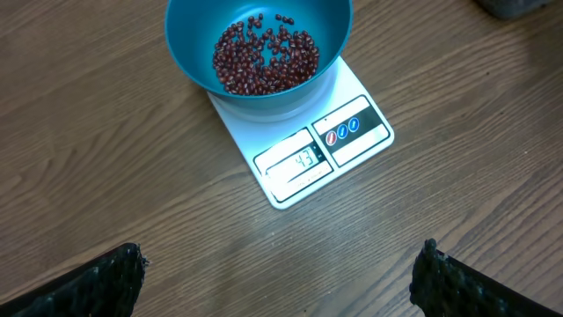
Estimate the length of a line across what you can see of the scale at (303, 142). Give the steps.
Actual size ≈ 15.0 cm
Edge pixels: (243, 153), (360, 83)
Apparent size = sqrt((360 - 243)^2 + (153 - 83)^2) = 136 px
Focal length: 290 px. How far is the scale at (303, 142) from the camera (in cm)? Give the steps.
Depth = focal length * actual size / apparent size = 290 * 15.0 / 136 = 32.0 cm
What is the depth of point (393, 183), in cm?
30.9
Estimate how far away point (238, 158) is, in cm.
32.7
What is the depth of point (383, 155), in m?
0.317
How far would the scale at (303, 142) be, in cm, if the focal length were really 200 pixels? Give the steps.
Depth = focal length * actual size / apparent size = 200 * 15.0 / 136 = 22.1 cm
